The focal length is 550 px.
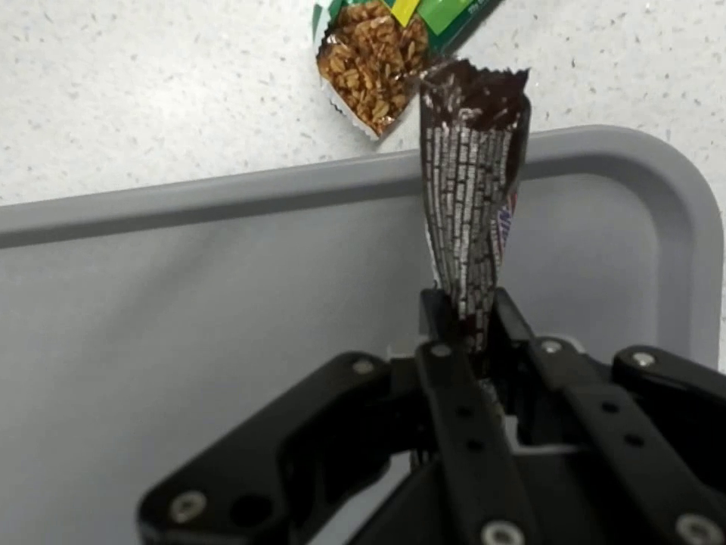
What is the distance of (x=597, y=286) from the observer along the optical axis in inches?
9.85

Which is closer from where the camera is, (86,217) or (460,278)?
(460,278)

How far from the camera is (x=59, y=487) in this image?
295mm

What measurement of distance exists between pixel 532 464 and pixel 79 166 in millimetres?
232

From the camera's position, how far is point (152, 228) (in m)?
0.250

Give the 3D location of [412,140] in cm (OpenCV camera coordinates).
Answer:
(2.1, -5.7, 23.7)

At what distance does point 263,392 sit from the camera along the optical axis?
27.3 centimetres

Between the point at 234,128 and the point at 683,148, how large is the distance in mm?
192

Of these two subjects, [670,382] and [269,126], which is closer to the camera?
[670,382]

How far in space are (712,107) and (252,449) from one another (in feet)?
0.765

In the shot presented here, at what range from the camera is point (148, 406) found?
0.278 meters

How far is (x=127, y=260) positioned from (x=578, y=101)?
0.691 feet

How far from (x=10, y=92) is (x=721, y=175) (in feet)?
1.008

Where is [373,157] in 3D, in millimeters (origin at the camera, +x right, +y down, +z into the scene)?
(4, -47, 224)

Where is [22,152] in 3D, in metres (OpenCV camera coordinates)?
(-0.151, -0.053, 0.245)

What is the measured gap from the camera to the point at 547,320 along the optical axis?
25.6cm

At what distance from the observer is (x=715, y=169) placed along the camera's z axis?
0.771ft

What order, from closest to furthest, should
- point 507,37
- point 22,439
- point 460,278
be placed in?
point 460,278
point 507,37
point 22,439

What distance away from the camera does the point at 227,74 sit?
232mm

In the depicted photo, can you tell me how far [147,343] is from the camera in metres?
0.268

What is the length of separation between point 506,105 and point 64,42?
19.5 centimetres

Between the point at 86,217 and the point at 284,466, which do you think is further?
the point at 86,217

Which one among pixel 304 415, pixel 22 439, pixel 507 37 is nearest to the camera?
pixel 304 415
